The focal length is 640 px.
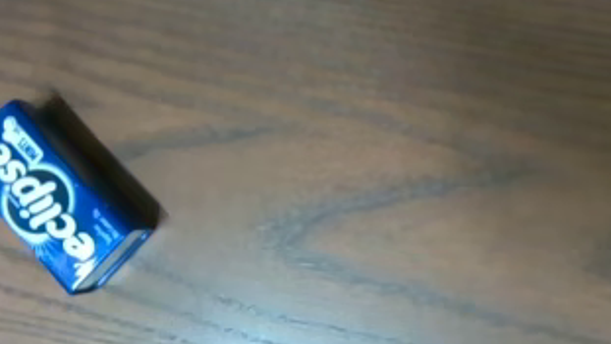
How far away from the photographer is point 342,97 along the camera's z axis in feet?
0.90

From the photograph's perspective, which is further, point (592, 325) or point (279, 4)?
point (279, 4)

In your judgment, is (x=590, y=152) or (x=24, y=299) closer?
(x=590, y=152)

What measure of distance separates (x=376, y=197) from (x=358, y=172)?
0.043 feet

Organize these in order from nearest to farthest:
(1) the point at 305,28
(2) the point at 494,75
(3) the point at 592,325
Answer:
(3) the point at 592,325 < (2) the point at 494,75 < (1) the point at 305,28

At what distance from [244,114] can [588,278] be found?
159 millimetres

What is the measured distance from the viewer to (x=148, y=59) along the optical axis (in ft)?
0.97

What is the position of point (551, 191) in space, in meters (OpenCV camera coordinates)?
(0.101, 0.008, 0.250)

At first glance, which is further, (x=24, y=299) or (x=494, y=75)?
(x=24, y=299)

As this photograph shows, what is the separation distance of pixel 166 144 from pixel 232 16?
62 millimetres

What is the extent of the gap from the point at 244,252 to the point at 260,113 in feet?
0.20

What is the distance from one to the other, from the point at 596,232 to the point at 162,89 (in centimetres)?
19.4

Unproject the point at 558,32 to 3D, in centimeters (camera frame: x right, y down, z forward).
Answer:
(10.6, -5.9, 25.8)

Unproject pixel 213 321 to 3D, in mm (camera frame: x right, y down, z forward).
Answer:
(-38, 63, 275)

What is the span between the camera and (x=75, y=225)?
0.879 ft

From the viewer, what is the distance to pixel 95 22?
30.4 centimetres

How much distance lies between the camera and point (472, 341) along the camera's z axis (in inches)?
9.83

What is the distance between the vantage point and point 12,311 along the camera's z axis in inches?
11.66

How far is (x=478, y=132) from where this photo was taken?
0.852 ft

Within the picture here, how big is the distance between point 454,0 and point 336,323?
14.4 cm

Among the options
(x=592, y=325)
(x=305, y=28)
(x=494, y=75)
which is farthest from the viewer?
(x=305, y=28)

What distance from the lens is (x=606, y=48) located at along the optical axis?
25.2 centimetres

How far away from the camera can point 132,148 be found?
29.2 cm
